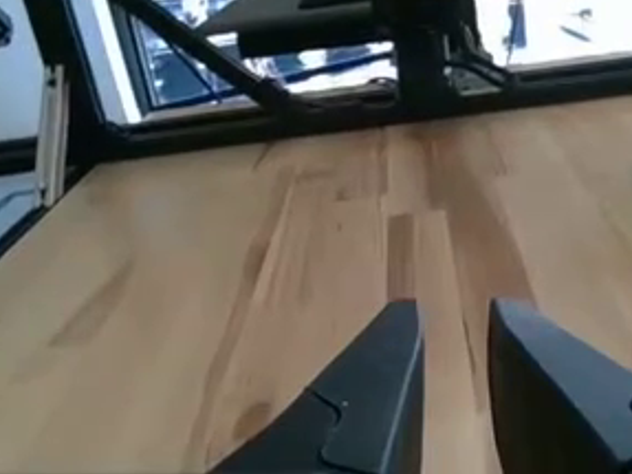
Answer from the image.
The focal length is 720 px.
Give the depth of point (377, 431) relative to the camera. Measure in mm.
Around 66 millimeters.
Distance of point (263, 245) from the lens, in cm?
Roughly 54.0 centimeters from the viewpoint.
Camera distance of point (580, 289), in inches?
About 16.2 inches from the camera.
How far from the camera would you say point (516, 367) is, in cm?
Its depth is about 8.6 centimeters.
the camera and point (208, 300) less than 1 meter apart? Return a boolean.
True
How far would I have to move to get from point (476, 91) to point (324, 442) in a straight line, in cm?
70.9 centimeters or so.
